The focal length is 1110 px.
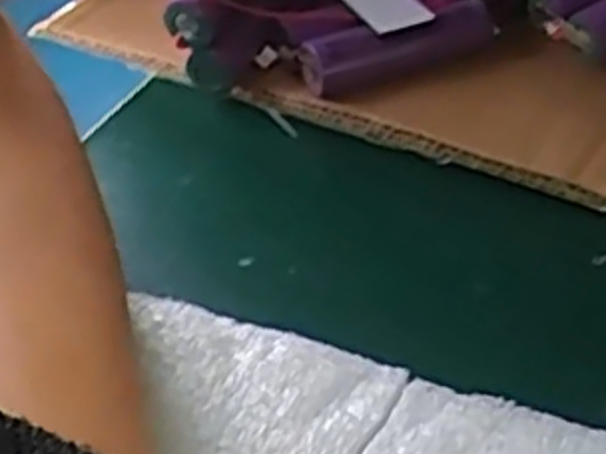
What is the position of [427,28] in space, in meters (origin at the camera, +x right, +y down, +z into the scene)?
(0.041, -0.065, 0.366)

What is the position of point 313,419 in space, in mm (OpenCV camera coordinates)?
(2, 43, 250)

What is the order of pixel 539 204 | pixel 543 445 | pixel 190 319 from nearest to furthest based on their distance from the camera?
1. pixel 543 445
2. pixel 190 319
3. pixel 539 204

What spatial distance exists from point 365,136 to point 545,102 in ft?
0.191

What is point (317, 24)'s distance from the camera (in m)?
0.367

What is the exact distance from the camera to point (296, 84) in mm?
373

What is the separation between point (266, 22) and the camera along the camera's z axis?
0.366 metres

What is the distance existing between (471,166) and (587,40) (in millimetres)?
55

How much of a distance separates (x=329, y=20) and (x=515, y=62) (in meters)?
0.063

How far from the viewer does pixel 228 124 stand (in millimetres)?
371

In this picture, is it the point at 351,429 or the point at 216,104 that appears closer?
the point at 351,429

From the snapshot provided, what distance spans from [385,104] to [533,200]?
57mm

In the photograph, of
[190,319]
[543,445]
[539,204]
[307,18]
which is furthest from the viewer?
[307,18]

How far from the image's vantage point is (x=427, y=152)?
34.6cm

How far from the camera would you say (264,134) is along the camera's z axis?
1.197ft

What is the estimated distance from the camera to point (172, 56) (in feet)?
1.268

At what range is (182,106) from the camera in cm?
38.0

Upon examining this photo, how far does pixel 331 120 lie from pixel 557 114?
7.2 cm

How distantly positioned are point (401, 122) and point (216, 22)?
67 millimetres

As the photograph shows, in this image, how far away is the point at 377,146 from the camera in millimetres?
354

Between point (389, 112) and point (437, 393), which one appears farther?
point (389, 112)

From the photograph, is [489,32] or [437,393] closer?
[437,393]

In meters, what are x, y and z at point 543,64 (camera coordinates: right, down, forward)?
(0.079, -0.054, 0.363)
